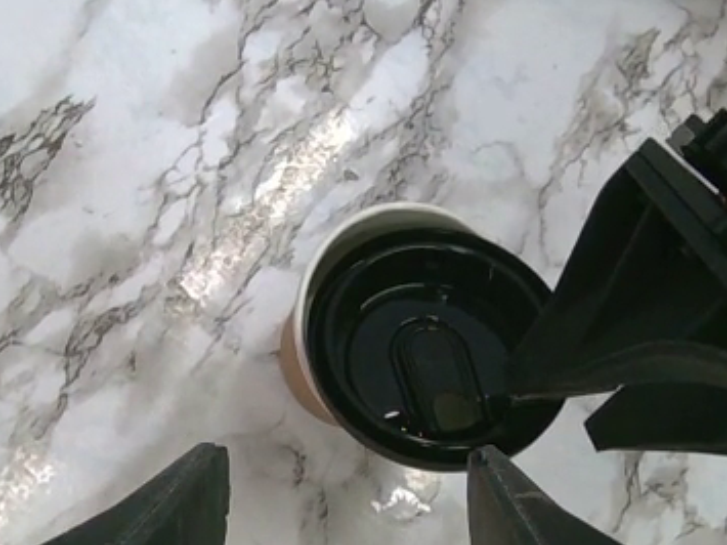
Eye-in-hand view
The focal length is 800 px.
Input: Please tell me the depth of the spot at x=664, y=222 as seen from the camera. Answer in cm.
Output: Roughly 21 cm.
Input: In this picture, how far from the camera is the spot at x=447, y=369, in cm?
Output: Roughly 28 cm.
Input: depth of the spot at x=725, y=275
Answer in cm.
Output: Roughly 18 cm.
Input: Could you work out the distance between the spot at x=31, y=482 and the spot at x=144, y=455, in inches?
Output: Roughly 2 in.
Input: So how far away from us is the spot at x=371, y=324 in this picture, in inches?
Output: Roughly 11 in.
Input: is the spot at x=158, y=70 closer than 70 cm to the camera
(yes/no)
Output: Yes.
